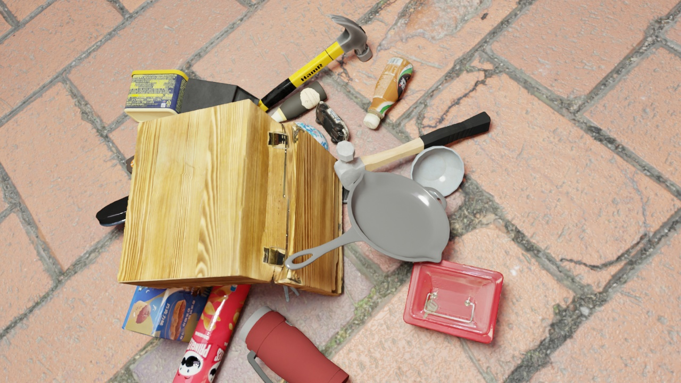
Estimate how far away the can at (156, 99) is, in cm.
115.5
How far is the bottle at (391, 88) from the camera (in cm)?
105.1
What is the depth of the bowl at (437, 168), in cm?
96.0
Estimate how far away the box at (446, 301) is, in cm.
86.5
